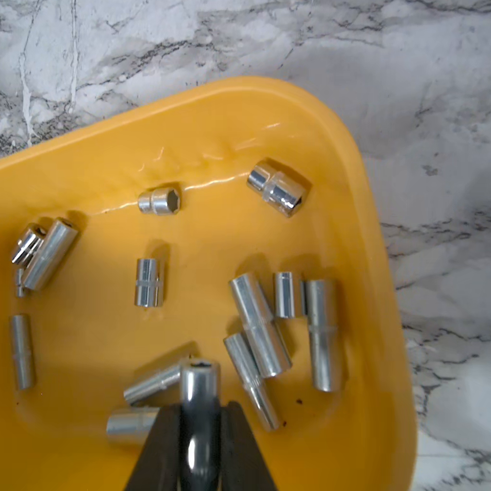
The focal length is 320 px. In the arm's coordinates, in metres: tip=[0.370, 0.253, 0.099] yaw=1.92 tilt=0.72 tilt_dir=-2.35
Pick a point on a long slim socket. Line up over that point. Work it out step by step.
Long slim socket: at (235, 342)
Where the gripper would land: (203, 426)
Error right in the image: about -0.009 m (as if seen from straight overhead; perspective puts the point's pixel right of the landing spot)
Error up in the image: about 0.015 m
Image right, in the arm's axes = (cos(yaw), sin(yaw)) = (cos(1.92), sin(1.92)) = (-0.342, 0.940)
Image up, in the arm's axes = (-sin(yaw), cos(yaw)) = (-0.940, -0.342)
Move = error right * image right + error up * image up = -0.009 * (-0.342, 0.940) + 0.015 * (-0.940, -0.342) = (-0.011, -0.014) m
Target = tip + move = (0.370, 0.253) + (-0.011, -0.014) = (0.359, 0.239) m
Distance to move = sqrt((-0.011)^2 + (-0.014)^2) = 0.018 m
Already lined up (within 0.02 m)? 0.018 < 0.02, so yes
